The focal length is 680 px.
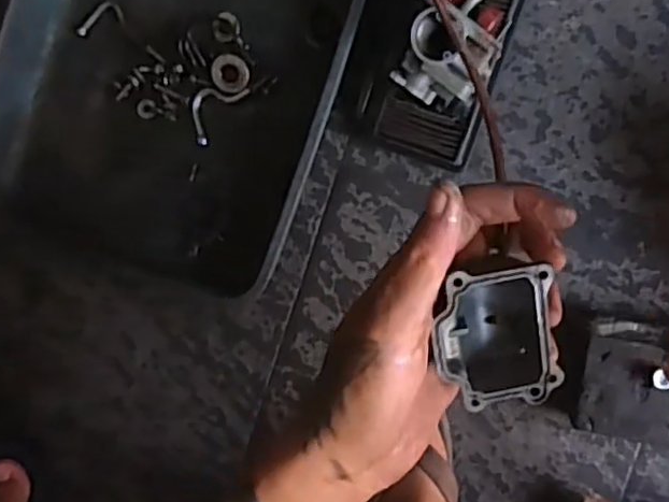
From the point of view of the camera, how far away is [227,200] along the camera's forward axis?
0.572 metres

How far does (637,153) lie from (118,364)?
45.7 cm

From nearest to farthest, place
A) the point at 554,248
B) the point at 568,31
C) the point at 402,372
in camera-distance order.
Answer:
the point at 402,372
the point at 554,248
the point at 568,31

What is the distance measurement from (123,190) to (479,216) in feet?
1.285

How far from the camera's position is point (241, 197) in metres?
0.571

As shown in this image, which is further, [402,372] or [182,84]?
[182,84]

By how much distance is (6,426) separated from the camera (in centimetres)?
63.1

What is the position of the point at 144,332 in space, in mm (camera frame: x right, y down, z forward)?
(-155, 69, 596)

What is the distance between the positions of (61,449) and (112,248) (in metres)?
0.180

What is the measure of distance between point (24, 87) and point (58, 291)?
16.9 cm

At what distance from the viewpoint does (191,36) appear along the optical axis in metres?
0.579

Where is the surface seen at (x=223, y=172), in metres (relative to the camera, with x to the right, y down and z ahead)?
(-0.087, -0.063, 0.576)

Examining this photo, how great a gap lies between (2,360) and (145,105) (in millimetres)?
254

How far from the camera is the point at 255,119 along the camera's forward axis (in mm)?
572

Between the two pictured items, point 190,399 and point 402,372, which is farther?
point 190,399

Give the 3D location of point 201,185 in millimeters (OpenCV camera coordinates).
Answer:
(-103, -52, 575)

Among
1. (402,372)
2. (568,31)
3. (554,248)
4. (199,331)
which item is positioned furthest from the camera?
(199,331)

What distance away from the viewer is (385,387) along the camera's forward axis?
0.248 meters

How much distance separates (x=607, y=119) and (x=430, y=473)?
30.0 centimetres

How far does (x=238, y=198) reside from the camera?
22.49 inches

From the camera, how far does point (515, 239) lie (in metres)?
0.300

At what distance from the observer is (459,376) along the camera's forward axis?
29.0cm

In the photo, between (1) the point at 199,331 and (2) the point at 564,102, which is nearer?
(2) the point at 564,102
